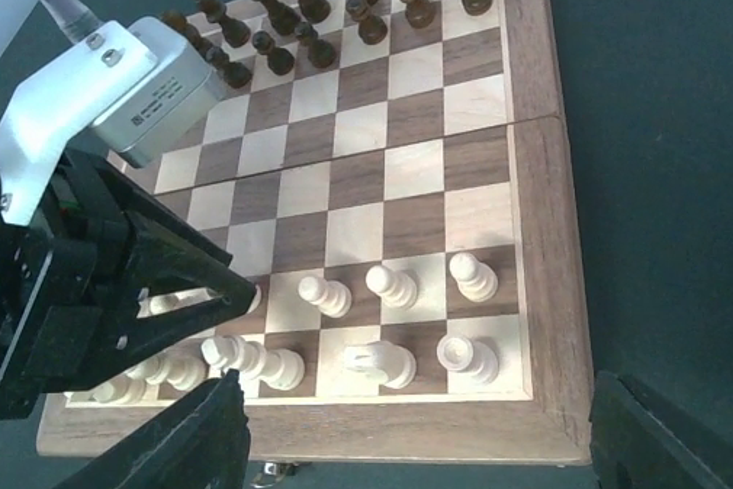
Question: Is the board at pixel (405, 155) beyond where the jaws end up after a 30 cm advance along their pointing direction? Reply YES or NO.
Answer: NO

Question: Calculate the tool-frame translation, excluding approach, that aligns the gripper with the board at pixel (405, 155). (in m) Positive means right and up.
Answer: -0.004, -0.026

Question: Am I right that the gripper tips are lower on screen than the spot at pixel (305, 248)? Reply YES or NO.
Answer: YES

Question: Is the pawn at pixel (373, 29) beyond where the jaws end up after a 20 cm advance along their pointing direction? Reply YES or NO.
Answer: YES

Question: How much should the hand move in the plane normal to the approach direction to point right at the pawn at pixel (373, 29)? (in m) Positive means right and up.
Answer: -0.023, 0.024

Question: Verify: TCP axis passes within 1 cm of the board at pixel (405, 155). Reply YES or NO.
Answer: NO

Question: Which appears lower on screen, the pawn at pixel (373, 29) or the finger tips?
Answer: the finger tips

